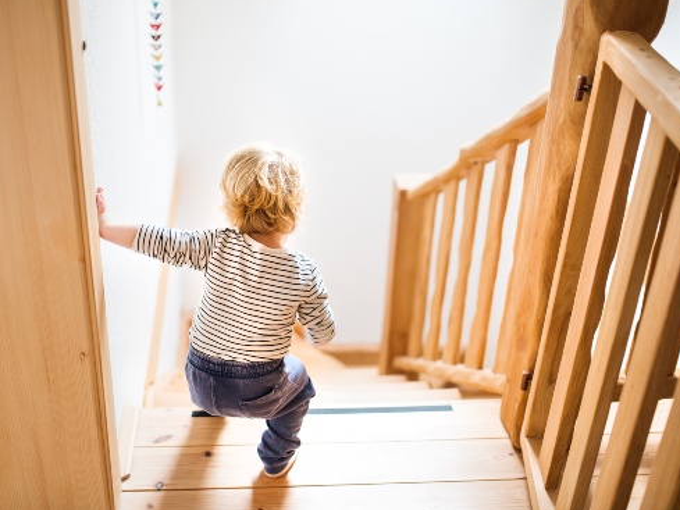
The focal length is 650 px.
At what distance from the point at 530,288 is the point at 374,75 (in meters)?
2.43

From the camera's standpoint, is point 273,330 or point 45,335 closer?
point 45,335

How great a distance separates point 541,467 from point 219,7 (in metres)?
2.89

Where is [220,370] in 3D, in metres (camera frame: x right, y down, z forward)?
(-0.27, 0.27, 1.48)

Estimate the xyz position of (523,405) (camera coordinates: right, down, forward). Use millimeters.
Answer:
(483, 396, 1730)

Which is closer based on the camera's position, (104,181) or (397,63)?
(104,181)

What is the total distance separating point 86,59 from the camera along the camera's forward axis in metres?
1.30

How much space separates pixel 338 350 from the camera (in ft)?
14.4

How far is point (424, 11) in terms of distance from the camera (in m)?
3.66

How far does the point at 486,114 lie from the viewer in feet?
12.9

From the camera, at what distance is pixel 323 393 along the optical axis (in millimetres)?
2469

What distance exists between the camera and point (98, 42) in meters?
1.42

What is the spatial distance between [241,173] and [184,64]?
98.2 inches

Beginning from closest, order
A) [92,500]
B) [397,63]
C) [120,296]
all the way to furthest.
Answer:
[92,500], [120,296], [397,63]

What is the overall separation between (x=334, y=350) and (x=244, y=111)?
5.52ft

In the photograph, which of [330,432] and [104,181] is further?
[330,432]

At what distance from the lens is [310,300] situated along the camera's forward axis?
4.81 feet

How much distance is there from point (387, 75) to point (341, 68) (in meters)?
0.27

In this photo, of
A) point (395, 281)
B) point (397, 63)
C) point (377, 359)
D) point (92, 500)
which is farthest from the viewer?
point (377, 359)

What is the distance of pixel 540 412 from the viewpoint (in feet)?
5.46

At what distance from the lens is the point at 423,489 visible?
1.61 metres

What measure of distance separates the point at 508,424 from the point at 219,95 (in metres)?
2.62

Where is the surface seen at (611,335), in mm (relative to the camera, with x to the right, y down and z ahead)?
(490, 146, 1194)
